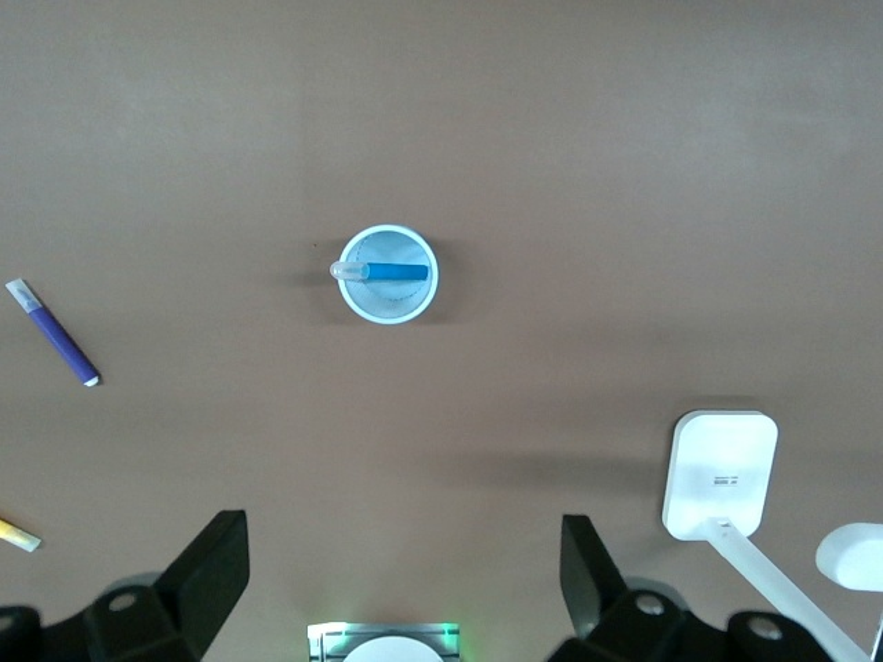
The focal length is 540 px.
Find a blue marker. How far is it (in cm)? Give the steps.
Position in the image: (20, 290)
Edge pixels: (13, 281), (95, 384)
Size in pixels = √((95 - 13)² + (384 - 281)²) = 132 px
Actual size ≈ 13.3 cm
Depth = focal length × actual size / size in pixels = 540 × 13.3 / 132 = 54.4 cm
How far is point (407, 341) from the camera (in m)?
0.597
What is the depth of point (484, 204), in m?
0.562
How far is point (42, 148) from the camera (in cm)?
53.2
